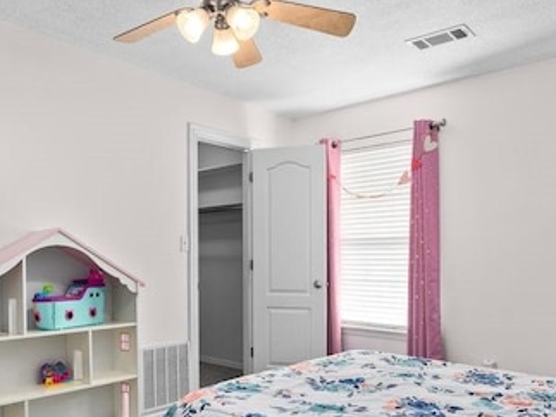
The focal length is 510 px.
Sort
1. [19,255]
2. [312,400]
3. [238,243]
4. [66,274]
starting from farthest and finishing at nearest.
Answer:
[238,243] > [66,274] > [19,255] > [312,400]

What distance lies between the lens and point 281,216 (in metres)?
4.48

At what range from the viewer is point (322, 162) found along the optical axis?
4.42 metres

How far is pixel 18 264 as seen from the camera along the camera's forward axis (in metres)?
2.76

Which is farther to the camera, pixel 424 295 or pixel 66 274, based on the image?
pixel 424 295

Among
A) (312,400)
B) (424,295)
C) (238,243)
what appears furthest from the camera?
(238,243)

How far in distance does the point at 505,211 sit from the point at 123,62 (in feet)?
9.52

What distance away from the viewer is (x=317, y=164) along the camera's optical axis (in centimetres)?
443

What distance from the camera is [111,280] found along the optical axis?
10.9 feet

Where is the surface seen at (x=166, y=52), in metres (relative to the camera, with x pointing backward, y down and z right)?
(-3.51, -1.03, -0.76)

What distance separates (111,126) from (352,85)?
6.18 ft

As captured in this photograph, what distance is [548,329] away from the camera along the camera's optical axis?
3.45 metres

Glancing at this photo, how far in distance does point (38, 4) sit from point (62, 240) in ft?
4.24

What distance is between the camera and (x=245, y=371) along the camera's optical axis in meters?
4.65

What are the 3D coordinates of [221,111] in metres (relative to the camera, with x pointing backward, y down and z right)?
(-4.39, -0.80, -0.49)

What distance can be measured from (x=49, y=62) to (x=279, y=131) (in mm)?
2261

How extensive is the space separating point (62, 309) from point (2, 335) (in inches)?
13.5

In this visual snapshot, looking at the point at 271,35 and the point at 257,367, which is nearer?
the point at 271,35

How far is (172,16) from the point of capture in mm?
2150

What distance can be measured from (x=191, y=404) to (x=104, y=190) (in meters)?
2.03

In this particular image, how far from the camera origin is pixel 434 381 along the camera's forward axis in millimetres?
2213

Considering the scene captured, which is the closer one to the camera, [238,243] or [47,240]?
[47,240]

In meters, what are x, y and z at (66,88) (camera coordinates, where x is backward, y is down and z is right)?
(-3.30, -0.75, -1.37)
